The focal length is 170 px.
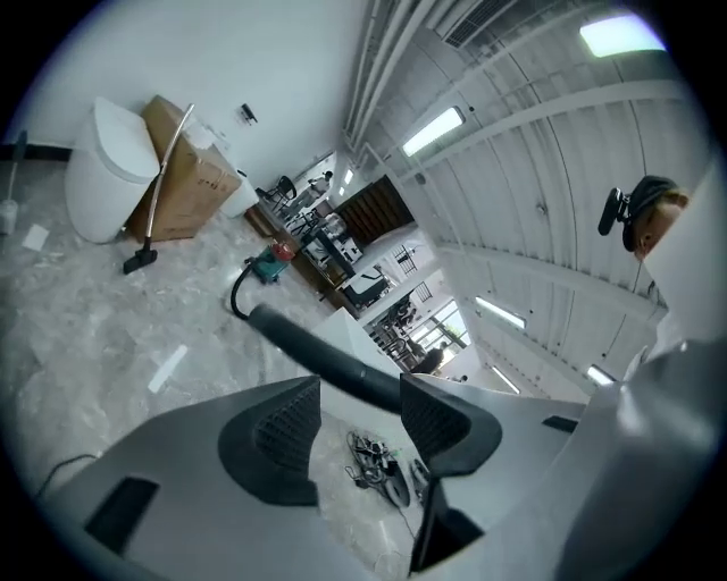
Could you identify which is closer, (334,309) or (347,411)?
(347,411)

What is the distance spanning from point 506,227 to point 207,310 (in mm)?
3294

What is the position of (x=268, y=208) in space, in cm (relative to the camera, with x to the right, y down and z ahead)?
(-189.8, -170.4, 302.9)

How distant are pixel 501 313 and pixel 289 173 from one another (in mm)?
5184

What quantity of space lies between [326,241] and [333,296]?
1299 mm

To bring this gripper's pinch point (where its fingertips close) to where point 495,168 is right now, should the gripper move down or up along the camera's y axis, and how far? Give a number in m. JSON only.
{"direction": "up", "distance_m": 1.471}

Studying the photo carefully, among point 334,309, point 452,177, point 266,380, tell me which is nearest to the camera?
point 266,380

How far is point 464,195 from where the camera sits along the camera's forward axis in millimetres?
2194

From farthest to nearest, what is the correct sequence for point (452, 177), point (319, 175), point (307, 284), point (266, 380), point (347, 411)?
1. point (319, 175)
2. point (307, 284)
3. point (452, 177)
4. point (347, 411)
5. point (266, 380)

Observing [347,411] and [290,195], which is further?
[290,195]

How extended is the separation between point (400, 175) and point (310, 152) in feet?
6.536

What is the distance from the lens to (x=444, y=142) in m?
1.721

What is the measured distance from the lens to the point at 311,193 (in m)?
4.068

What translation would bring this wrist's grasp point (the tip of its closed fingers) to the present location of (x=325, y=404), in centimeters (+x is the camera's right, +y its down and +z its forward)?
(-30.0, 84.1, 109.3)

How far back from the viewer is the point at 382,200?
398.8 cm

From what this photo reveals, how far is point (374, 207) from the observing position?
166.93 inches

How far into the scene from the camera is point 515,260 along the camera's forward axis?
1.949 metres

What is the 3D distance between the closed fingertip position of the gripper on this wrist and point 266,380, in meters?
1.214

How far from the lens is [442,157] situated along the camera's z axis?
6.024ft

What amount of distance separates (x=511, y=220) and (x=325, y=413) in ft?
9.776

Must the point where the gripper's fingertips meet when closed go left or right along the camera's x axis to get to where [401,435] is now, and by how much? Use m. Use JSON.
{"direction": "right", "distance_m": 0.456}

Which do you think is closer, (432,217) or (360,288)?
(432,217)

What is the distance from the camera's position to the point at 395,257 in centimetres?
847.3

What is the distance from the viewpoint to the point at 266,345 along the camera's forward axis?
1.211 m

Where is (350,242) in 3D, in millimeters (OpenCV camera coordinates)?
(-304, -1272, 4270)

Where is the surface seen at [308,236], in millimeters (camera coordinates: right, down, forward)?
(-1290, -1330, 3901)

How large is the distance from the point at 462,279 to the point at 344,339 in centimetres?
379.9
